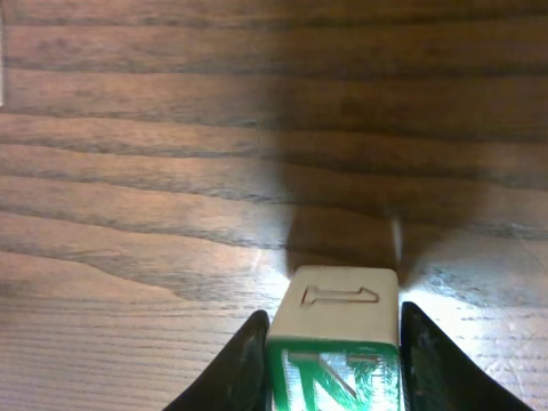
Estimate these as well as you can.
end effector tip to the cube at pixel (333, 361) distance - 15 mm
